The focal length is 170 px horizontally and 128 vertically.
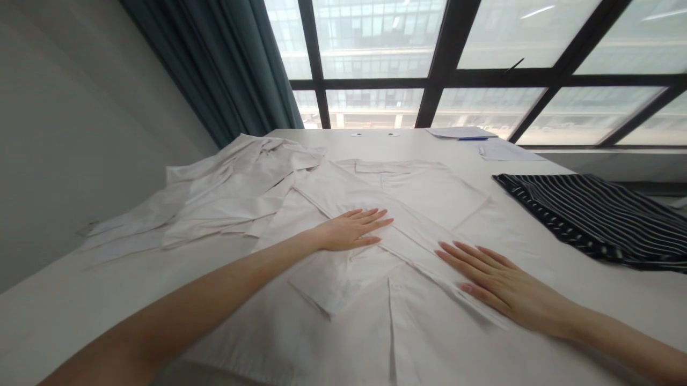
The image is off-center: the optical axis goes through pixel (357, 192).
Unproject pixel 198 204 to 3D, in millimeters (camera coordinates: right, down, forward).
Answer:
(-332, 33, 351)

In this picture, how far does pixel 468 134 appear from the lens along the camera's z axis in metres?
0.854

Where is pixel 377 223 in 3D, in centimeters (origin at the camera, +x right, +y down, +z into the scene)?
(4.2, 8.5, 34.5)

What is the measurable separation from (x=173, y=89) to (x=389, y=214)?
1.483 metres

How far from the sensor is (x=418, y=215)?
37.1 centimetres

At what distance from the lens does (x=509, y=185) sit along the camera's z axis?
1.512 ft

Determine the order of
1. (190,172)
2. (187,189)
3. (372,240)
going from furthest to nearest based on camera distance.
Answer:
1. (190,172)
2. (187,189)
3. (372,240)

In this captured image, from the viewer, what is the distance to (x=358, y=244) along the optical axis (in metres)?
0.301

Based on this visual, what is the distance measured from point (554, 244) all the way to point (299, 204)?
1.667ft

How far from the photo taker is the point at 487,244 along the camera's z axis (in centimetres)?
30.9

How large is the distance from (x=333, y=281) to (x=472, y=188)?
44.9 centimetres

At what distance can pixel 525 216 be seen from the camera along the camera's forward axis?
1.215 feet

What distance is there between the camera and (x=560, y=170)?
0.511 metres

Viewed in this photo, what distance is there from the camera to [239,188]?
40.7 cm

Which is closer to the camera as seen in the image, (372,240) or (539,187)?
(372,240)

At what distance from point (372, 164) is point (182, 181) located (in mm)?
535

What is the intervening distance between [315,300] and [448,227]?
0.950 feet

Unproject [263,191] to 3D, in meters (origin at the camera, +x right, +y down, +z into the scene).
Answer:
(-0.223, -0.005, 0.400)

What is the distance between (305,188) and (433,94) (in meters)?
1.348

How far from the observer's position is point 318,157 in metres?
0.608

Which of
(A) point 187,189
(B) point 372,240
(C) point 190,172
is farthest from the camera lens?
(C) point 190,172
